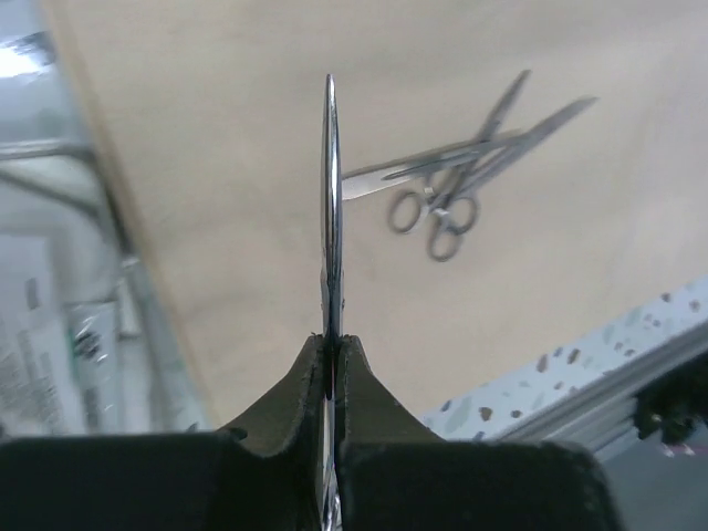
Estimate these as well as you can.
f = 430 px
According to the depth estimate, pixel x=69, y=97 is 17.4cm from the camera.
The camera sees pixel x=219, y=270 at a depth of 22.1cm.
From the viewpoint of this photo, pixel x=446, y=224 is 27.5cm away.
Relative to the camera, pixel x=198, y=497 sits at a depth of 3.0cm.
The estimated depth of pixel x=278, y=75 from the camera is 20.2cm.
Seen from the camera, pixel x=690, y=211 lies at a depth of 38.8cm.
